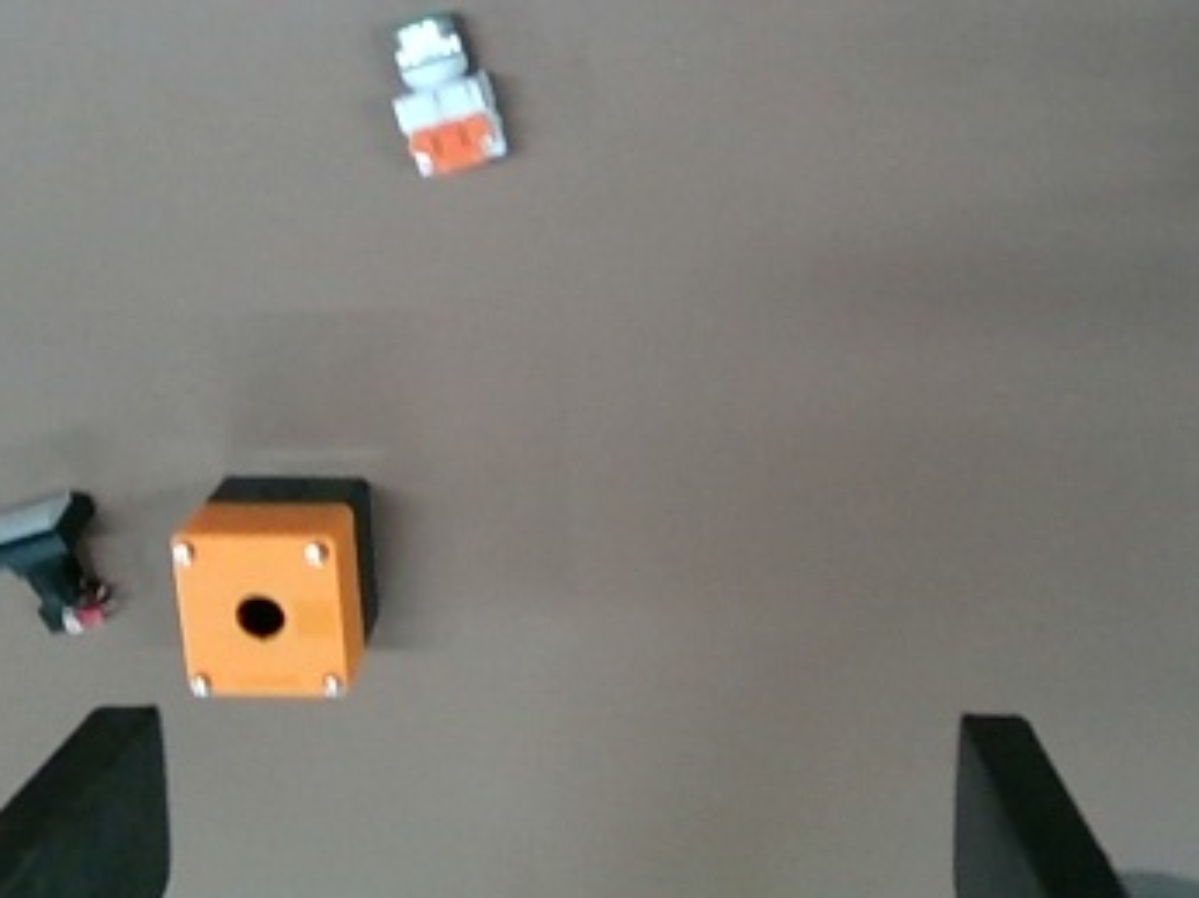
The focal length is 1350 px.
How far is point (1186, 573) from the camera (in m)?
0.628
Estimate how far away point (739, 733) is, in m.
0.659
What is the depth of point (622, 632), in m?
0.647
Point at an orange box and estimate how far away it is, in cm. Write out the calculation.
Location: (275, 587)
Opposite edges: (273, 480), (273, 695)
Size in pixels = 695 - 480 = 215 px
Real size ≈ 9.5 cm
Depth = focal length × real size / size in pixels = 1350 × 9.5 / 215 = 59.7 cm
